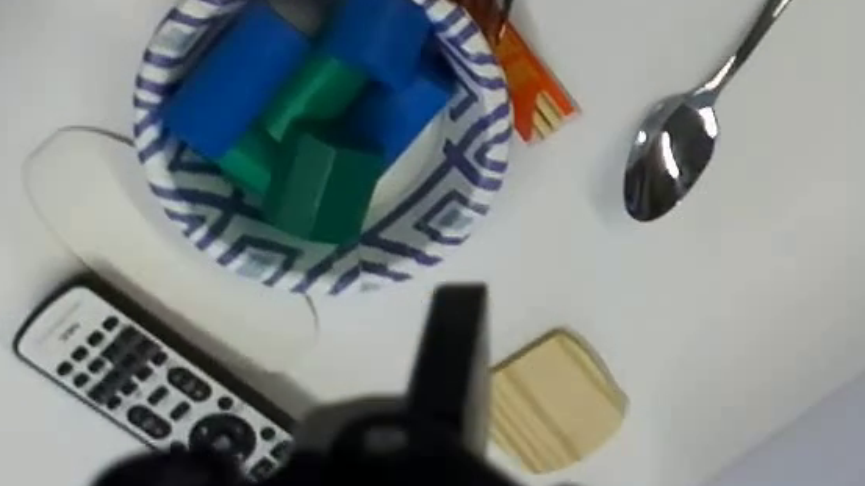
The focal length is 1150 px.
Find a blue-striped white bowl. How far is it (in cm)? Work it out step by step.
Location: (435, 214)
Opposite edges: (154, 31), (482, 215)
Apparent size = sqrt((482 - 154)^2 + (215 - 31)^2) = 376 px
Physical size ≈ 14.9 cm
Distance from the camera = focal length * physical size / apparent size = 1150 * 14.9 / 376 = 45.6 cm
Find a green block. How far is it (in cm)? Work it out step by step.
Location: (324, 183)
Opposite edges: (305, 237), (340, 145)
Apparent size = sqrt((340 - 305)^2 + (237 - 145)^2) = 98 px
Physical size ≈ 4.0 cm
Distance from the camera = focal length * physical size / apparent size = 1150 * 4.0 / 98 = 46.9 cm
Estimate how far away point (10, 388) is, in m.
0.539
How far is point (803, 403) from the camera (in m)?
0.608
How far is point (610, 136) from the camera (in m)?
0.528
